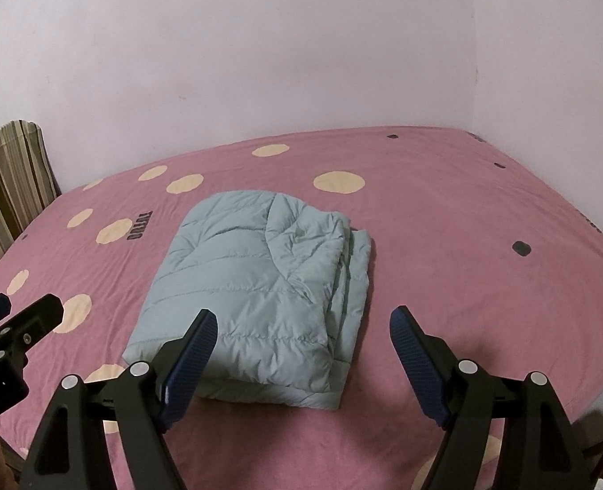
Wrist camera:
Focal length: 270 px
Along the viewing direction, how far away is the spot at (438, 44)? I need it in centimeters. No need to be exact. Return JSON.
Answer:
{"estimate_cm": 61}
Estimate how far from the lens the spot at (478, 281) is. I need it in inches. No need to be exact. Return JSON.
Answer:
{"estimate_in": 12}
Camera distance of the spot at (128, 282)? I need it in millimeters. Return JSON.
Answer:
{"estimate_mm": 393}
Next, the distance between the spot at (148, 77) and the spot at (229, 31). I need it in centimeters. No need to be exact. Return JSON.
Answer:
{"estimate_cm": 28}
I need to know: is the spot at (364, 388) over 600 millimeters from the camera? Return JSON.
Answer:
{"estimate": false}
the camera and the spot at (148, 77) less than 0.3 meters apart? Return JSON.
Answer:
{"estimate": false}
